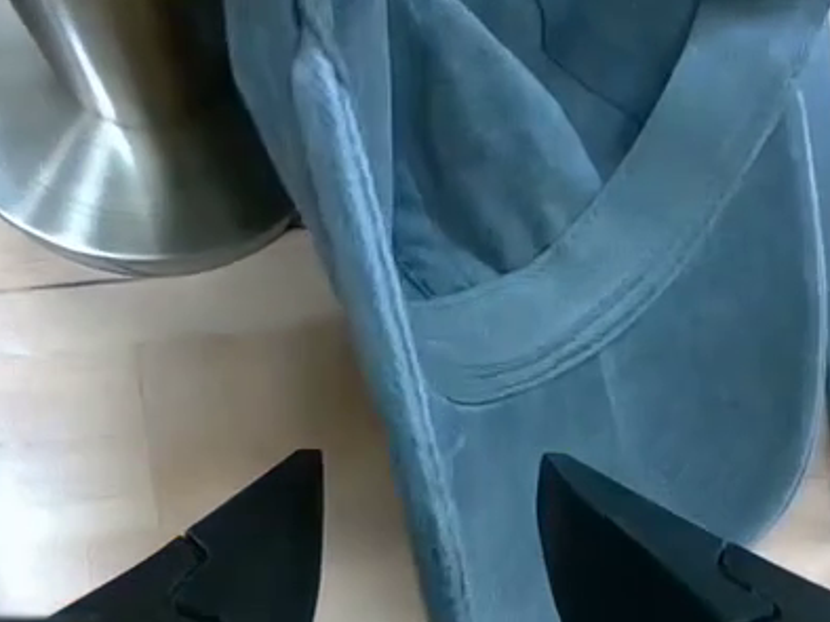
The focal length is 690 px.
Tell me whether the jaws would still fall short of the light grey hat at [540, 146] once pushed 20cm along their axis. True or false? false
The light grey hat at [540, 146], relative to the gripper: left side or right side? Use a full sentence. Measured against the claw, the light grey hat at [540, 146] lies right.
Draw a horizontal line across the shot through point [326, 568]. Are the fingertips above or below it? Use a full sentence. The fingertips appear above point [326, 568] in the shot.
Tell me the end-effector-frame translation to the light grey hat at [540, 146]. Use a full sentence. Measured from the fingertips in the gripper's own frame, the light grey hat at [540, 146] lies 3.3cm right, 5.1cm up and 8.8cm forward.
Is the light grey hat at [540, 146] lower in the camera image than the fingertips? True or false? False.
